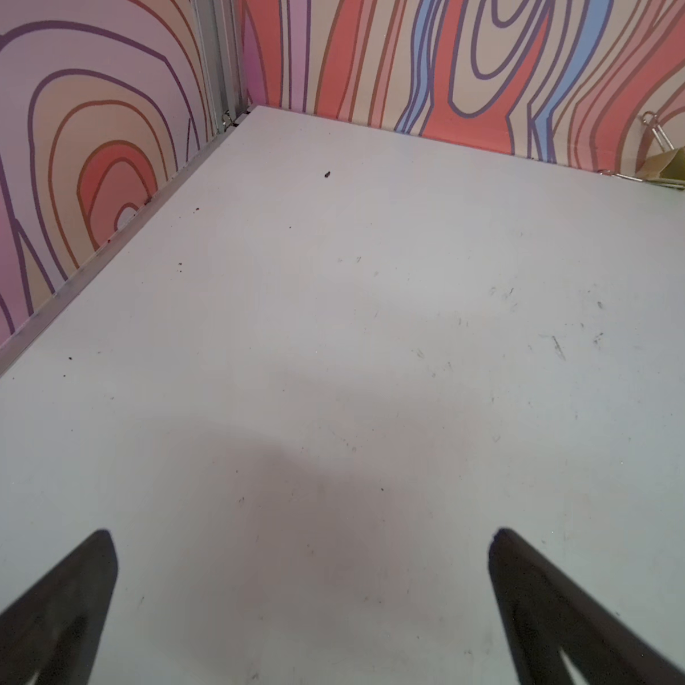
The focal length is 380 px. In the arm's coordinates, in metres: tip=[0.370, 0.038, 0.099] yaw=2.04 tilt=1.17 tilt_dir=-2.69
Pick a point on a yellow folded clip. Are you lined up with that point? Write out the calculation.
Yellow folded clip: pixel (672, 166)
Spot straight below the gripper: (295, 605)
Error right in the image ~ 0.323 m
Error up in the image ~ 0.294 m
Image right, in the arm's axes = (cos(yaw), sin(yaw)) = (cos(2.04), sin(2.04)) = (-0.452, 0.892)
Image up, in the arm's axes = (-sin(yaw), cos(yaw)) = (-0.892, -0.452)
Move = error right * image right + error up * image up = 0.323 * (-0.452, 0.892) + 0.294 * (-0.892, -0.452) = (-0.408, 0.155) m
New position = tip + move = (0.370, 0.038) + (-0.408, 0.155) = (-0.038, 0.193) m
Distance to move = sqrt((-0.408)**2 + 0.155**2) = 0.436 m
Lined up (within 0.02 m)? 0.436 >= 0.02, so no
